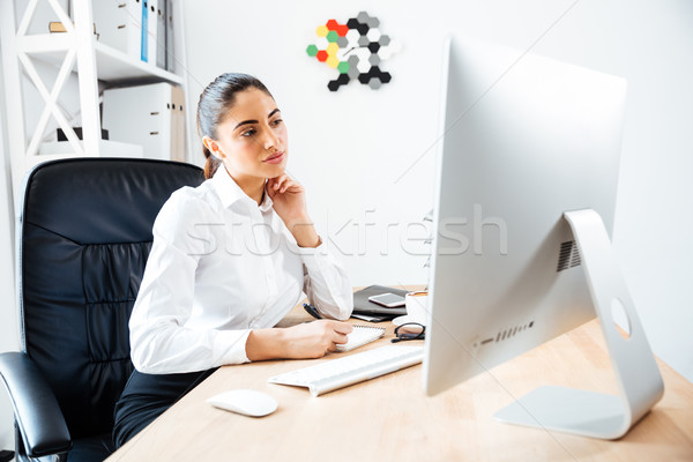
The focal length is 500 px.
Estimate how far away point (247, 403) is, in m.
0.729
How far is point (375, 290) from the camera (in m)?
1.454
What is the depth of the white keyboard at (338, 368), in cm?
86.2
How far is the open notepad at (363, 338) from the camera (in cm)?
109.5
